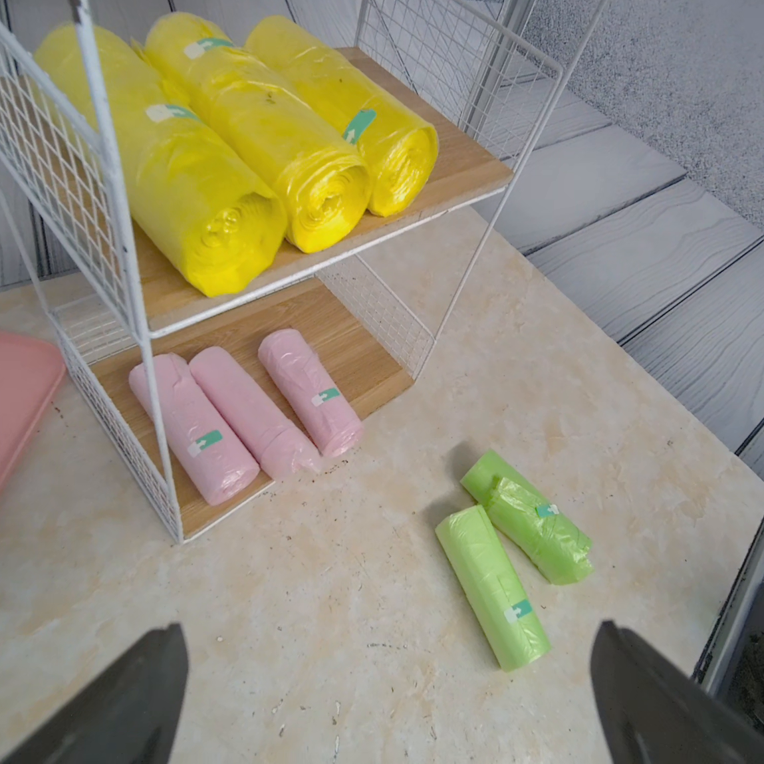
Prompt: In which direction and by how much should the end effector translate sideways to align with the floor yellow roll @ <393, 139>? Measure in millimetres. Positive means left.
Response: -10

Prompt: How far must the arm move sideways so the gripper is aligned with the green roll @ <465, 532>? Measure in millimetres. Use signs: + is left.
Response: -81

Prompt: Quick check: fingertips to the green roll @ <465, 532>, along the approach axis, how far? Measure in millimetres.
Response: 247

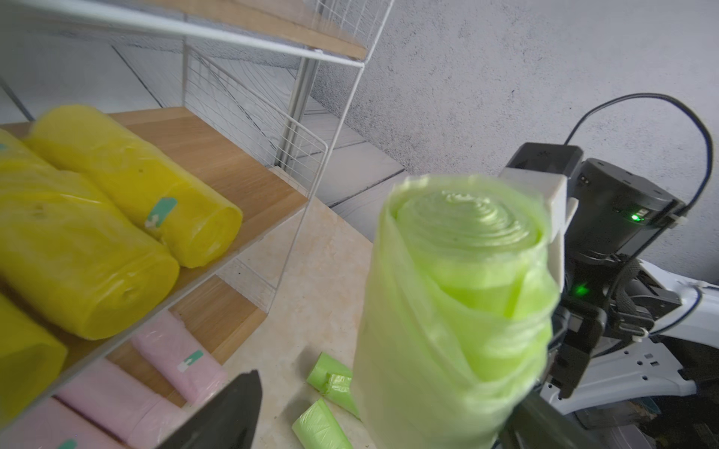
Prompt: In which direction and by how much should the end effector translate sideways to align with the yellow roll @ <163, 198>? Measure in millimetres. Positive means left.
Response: 134

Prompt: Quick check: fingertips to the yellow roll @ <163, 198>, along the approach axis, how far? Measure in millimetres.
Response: 96

